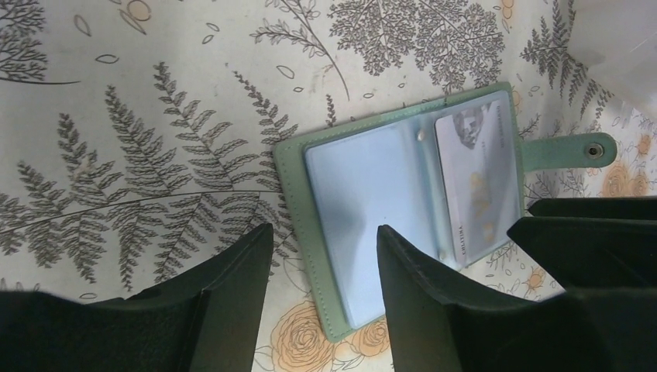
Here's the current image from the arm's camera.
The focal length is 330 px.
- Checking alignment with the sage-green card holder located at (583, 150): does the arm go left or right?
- right
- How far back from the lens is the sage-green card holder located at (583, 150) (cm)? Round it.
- about 20 centimeters
